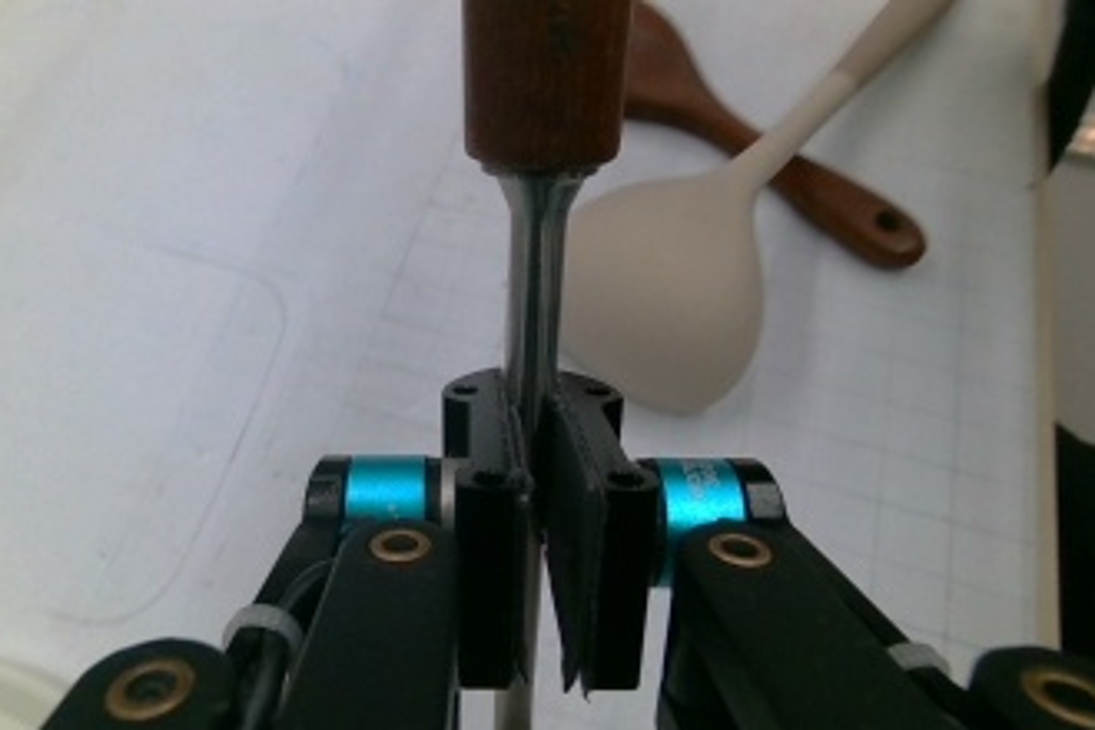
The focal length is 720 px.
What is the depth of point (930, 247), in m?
0.288
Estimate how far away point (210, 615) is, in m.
0.240
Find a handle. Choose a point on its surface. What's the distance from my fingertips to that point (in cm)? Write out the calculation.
Where the fingertips would meet: at (516, 444), depth ≈ 11.4 cm
Handle: at (549, 84), depth ≈ 8.1 cm
Ahead = object depth - fingertip depth = 8.1 - 11.4 = -3.3 cm
Right of the fingertips ≈ 0.1 cm
Down from the fingertips ≈ -4.3 cm
Straight-line distance = √(ahead² + right² + down²) = √((-3.3)² + 0.1² + (-4.3)²) = 5.4 cm
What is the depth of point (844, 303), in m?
0.279
